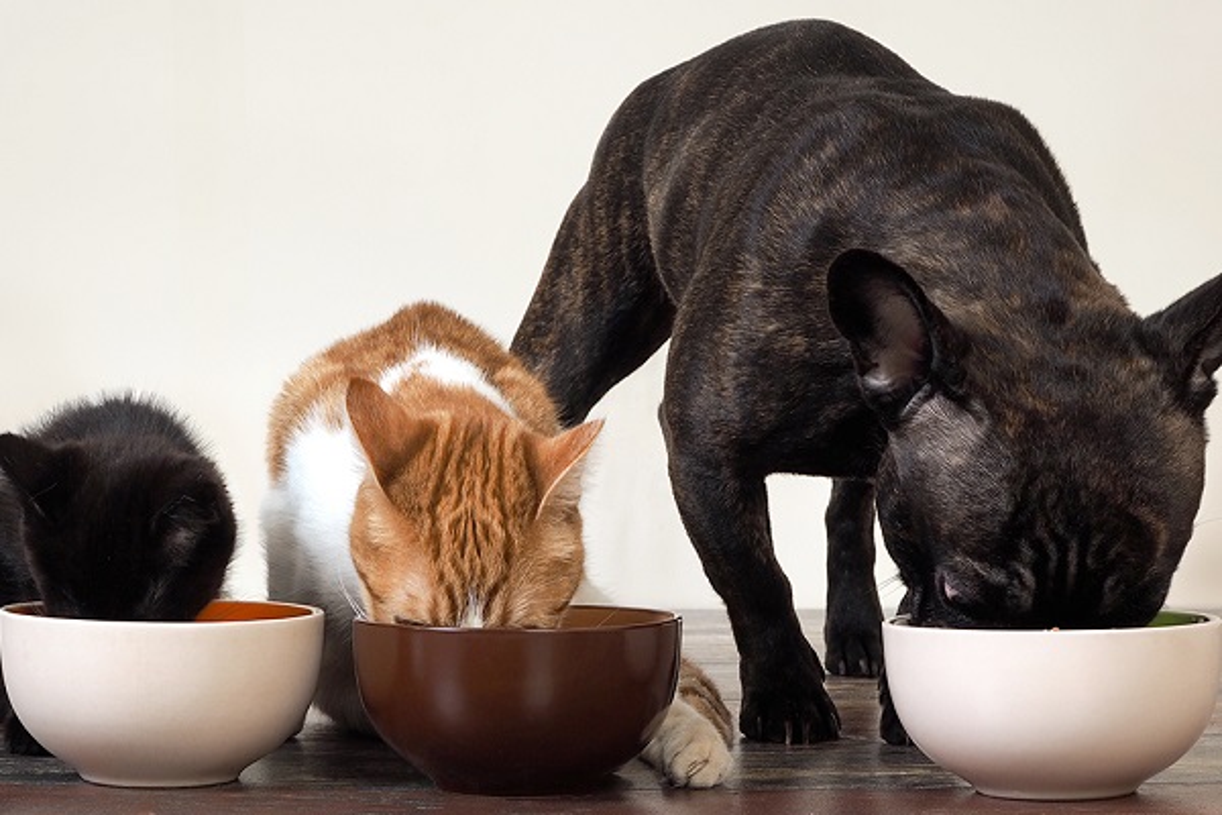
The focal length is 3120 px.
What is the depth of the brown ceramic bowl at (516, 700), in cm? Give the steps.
Opposite edges: (362, 704), (677, 683)
Physical size ≈ 13.1 cm
Apparent size = √((677 - 362)² + (704 - 683)²) = 316 px
Distance from the camera = focal length · physical size / apparent size = 3120 · 13.1 / 316 = 129.3 cm
